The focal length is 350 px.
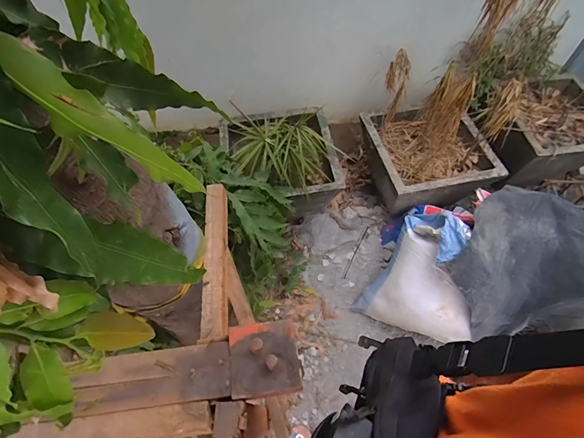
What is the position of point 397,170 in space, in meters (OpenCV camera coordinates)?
(0.431, -0.198, 1.426)

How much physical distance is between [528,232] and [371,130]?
69.5 cm

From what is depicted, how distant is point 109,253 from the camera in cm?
20.9

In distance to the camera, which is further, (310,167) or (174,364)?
(310,167)

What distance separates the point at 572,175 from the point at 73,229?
2.096m

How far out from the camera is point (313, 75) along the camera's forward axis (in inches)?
68.18

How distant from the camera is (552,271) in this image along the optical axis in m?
1.206

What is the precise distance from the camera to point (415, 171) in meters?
1.399

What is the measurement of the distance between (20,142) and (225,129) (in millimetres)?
1364

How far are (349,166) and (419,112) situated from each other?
1.305ft

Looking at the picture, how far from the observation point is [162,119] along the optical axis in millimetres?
1721

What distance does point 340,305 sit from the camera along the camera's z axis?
1.454 m

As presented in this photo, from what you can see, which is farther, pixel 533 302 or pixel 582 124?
pixel 582 124

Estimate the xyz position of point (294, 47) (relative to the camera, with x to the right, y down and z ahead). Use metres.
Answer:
(0.012, -0.810, 1.643)

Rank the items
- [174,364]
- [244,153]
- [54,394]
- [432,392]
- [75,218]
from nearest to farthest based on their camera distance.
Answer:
1. [75,218]
2. [54,394]
3. [432,392]
4. [174,364]
5. [244,153]

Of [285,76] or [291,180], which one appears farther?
[285,76]

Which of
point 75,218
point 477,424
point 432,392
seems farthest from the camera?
point 432,392

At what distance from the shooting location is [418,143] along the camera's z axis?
1.499 metres

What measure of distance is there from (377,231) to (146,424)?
50.08 inches

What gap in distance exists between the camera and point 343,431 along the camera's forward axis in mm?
329

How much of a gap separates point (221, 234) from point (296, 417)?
89.8 cm

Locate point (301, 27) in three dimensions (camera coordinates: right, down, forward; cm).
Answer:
(4.4, -84.5, 154.0)

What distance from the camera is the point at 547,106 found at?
1.473 metres
